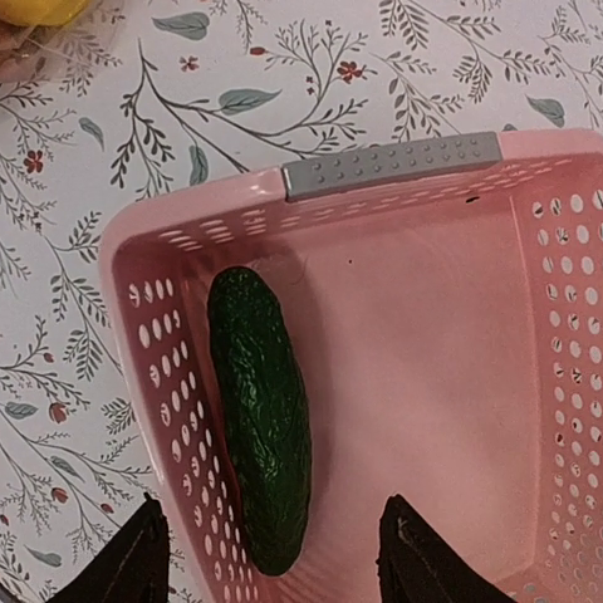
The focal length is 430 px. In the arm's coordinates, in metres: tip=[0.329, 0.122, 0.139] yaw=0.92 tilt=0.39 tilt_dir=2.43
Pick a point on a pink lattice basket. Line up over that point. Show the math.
Pink lattice basket: pixel (598, 377)
Where the gripper would land: (266, 412)
Offset right in the picture ≈ 0.163 m
Offset up in the picture ≈ 0.005 m
Picture right, in the arm's axes = (cos(yaw), sin(yaw)) = (cos(0.92), sin(0.92)) = (0.606, 0.796)
Picture up, in the arm's axes = (-sin(yaw), cos(yaw)) = (-0.796, 0.606)
Move = offset right × picture right + offset up × picture up = 0.163 × (0.606, 0.796) + 0.005 × (-0.796, 0.606) = (0.095, 0.133) m
Target = tip + move = (0.329, 0.122) + (0.095, 0.133) = (0.424, 0.255) m
Distance to move = √(0.095² + 0.133²) = 0.163 m
Lined up to begin with (within 0.02 m)? 0.163 ≥ 0.02, so no
